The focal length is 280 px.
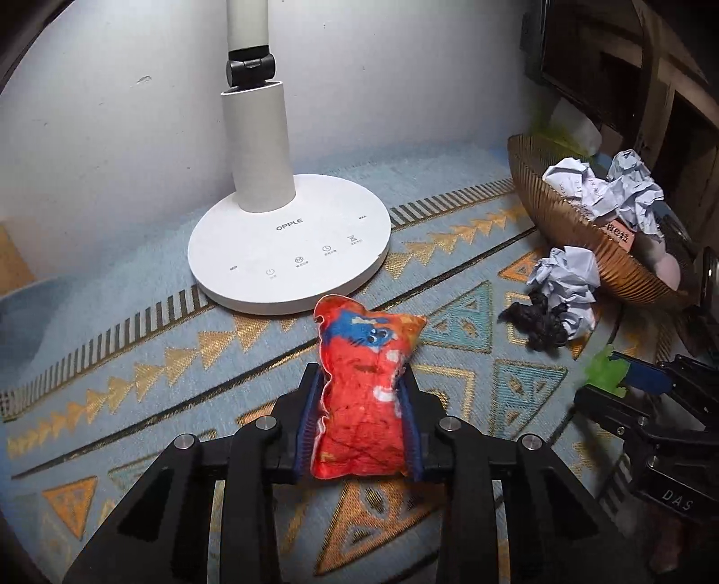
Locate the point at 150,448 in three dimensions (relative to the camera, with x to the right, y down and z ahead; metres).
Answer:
(-0.112, 0.081, 0.102)

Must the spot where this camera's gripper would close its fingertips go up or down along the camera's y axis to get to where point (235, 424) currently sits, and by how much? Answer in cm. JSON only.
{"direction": "down", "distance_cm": 2.7}

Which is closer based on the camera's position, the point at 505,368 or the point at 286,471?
the point at 286,471

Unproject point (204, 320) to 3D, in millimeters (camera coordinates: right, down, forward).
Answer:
(-96, 13, 157)

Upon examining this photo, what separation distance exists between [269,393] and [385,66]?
32.3cm

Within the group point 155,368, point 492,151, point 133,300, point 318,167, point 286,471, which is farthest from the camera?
point 492,151

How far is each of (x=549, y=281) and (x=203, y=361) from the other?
0.722 ft

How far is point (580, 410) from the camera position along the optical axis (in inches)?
4.71

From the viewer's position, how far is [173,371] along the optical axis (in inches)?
5.25

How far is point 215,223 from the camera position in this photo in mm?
193

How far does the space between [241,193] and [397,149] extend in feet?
0.70

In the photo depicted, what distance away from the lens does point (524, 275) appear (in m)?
0.19

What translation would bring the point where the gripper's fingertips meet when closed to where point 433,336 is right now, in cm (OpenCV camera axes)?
(4.5, -1.3, 2.5)

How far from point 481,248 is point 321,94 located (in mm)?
212

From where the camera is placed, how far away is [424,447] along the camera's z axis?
0.225 ft

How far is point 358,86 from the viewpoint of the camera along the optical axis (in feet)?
0.74

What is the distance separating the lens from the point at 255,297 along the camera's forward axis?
15.0 cm

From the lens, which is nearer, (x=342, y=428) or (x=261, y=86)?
(x=342, y=428)

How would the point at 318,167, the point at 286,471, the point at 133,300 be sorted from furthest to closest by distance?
the point at 318,167 → the point at 133,300 → the point at 286,471

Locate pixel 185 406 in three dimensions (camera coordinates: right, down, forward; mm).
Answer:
(-93, 58, 121)

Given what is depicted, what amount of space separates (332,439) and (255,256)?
0.417 ft

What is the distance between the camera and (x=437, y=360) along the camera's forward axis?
146 mm

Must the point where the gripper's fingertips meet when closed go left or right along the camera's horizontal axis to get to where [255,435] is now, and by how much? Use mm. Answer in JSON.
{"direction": "left", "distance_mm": 29}

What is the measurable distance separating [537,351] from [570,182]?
119mm

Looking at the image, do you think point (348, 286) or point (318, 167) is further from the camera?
point (318, 167)

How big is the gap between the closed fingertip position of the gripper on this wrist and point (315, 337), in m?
0.04

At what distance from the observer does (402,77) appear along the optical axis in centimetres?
23.7
